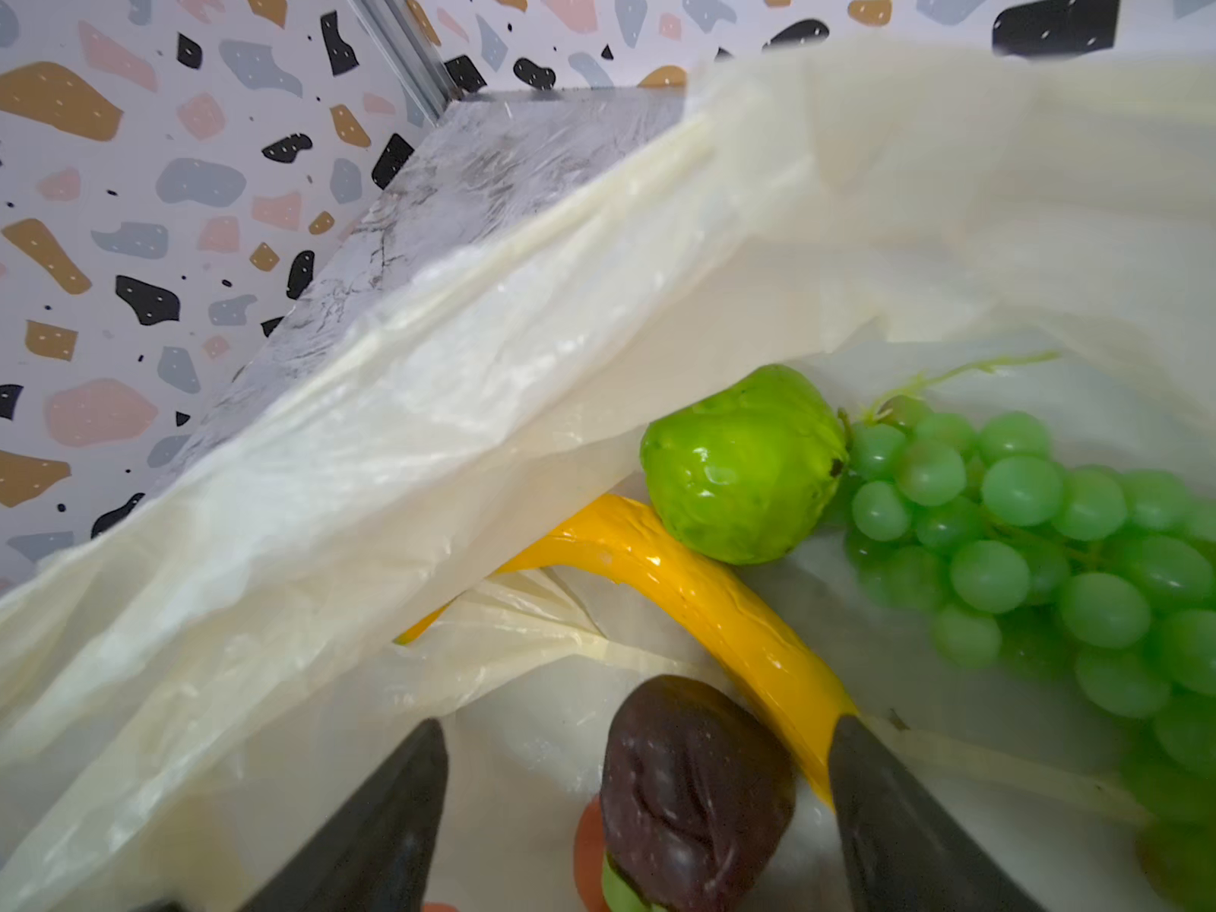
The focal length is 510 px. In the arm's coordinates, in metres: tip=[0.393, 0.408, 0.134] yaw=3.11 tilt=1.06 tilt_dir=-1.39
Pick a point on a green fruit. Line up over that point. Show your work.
Green fruit: at (743, 460)
Where the gripper would land: (717, 763)
Error right in the image ≈ 0.019 m
Error up in the image ≈ 0.077 m
Image right, in the arm's axes = (cos(yaw), sin(yaw)) = (cos(3.11), sin(3.11)) = (-1.000, 0.032)
Image up, in the arm's axes = (-sin(yaw), cos(yaw)) = (-0.032, -1.000)
Move = error right × image right + error up × image up = 0.019 × (-1.000, 0.032) + 0.077 × (-0.032, -1.000) = (-0.021, -0.076) m
Target = tip + move = (0.393, 0.408) + (-0.021, -0.076) = (0.372, 0.332) m
Length of the move = √((-0.021)² + (-0.076)²) = 0.079 m
Lined up before moving (within 0.02 m)? 0.079 ≥ 0.02, so no
